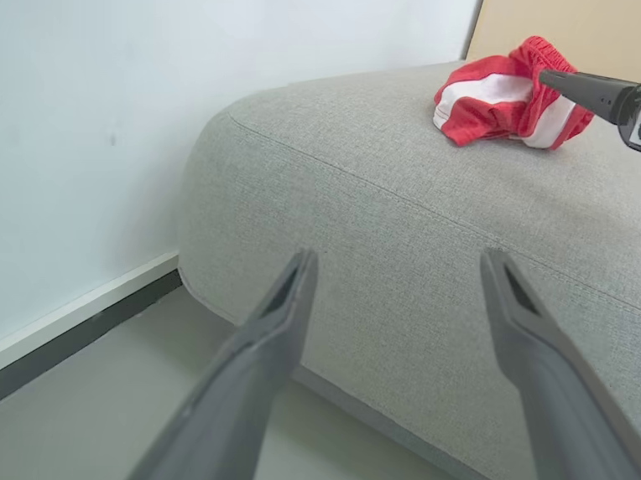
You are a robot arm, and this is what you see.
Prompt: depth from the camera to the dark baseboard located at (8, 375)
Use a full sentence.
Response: In this image, the depth of the dark baseboard located at (8, 375) is roughly 46.5 centimetres.

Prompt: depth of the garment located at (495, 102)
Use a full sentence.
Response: In this image, the depth of the garment located at (495, 102) is roughly 38.4 centimetres.

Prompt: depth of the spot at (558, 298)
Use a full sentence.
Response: In this image, the depth of the spot at (558, 298) is roughly 29.0 centimetres.

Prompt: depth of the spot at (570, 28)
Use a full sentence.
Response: In this image, the depth of the spot at (570, 28) is roughly 120.4 centimetres.

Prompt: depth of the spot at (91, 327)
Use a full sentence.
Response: In this image, the depth of the spot at (91, 327) is roughly 53.7 centimetres.

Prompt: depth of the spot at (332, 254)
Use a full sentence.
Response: In this image, the depth of the spot at (332, 254) is roughly 36.5 centimetres.

